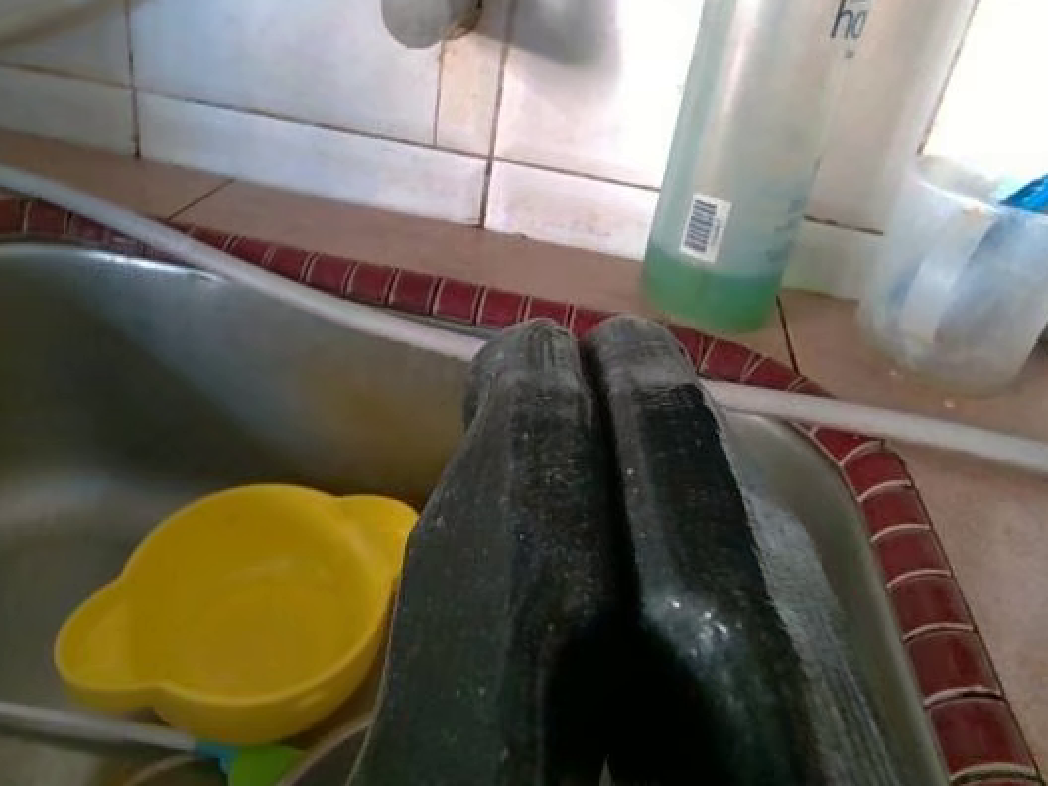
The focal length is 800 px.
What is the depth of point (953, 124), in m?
0.354
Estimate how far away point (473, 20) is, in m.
0.364
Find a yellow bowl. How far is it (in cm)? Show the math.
Position in the image: (229, 618)
Opposite edges: (194, 735), (260, 485)
Span in the image = sqrt((260 - 194)^2 + (735 - 485)^2) = 259 px
Actual span ≈ 10.5 cm
Depth = focal length * actual span / span in the image = 800 * 10.5 / 259 = 32.4 cm
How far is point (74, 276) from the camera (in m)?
0.363
